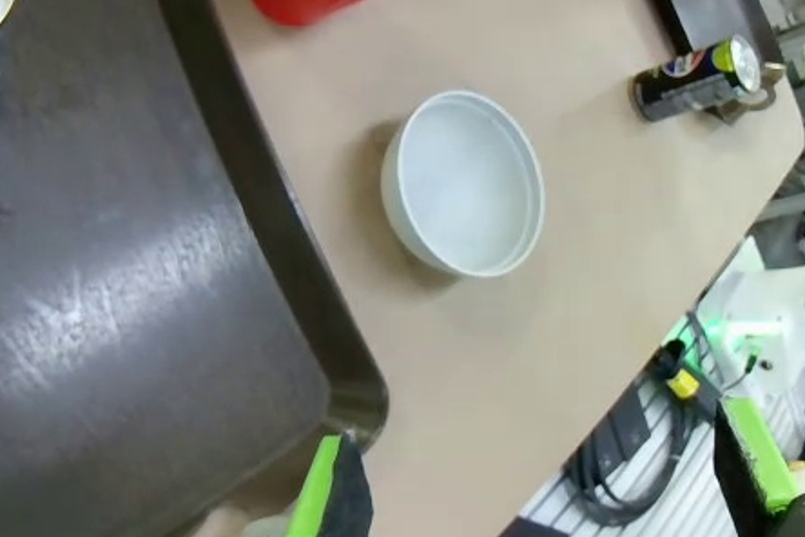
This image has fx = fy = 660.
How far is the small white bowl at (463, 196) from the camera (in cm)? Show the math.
Actual size ~ 11.7 cm
Edge pixels: (462, 91), (462, 274)
Apparent size = 274 - 91 = 183 px
Distance = focal length * actual size / apparent size = 660 * 11.7 / 183 = 42.2 cm
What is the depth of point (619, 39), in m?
0.634
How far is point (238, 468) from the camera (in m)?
0.312
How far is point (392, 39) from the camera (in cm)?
44.3
